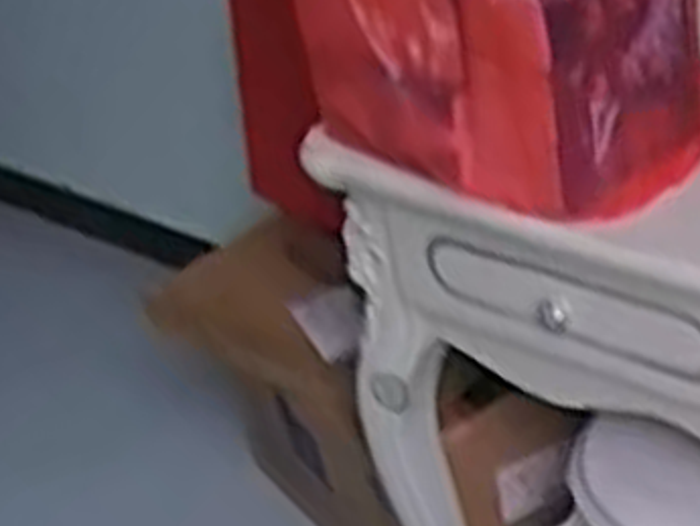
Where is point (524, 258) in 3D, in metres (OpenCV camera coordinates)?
(0.147, -0.003, 1.292)

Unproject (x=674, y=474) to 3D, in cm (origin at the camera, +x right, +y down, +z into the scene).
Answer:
(29.6, 19.5, 138.8)

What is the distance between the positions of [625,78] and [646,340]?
222 mm

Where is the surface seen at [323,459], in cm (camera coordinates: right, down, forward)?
(-3.0, 24.4, 194.6)

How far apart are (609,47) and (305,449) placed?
3.098 feet

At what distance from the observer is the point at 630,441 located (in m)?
1.44

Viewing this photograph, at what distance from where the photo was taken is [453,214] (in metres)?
1.32

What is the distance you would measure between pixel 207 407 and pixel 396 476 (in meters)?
0.64

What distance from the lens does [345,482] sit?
77.77 inches

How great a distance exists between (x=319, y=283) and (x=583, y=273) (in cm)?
63.9

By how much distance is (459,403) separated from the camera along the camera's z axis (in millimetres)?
1663

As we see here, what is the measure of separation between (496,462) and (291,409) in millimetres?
304

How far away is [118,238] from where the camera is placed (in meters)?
2.52

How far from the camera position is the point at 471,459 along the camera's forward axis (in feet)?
5.56

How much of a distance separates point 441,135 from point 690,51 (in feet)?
0.71

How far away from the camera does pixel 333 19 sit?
127.9 centimetres

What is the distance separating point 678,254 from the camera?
3.847 feet

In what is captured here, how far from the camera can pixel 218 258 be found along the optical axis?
1.88 m
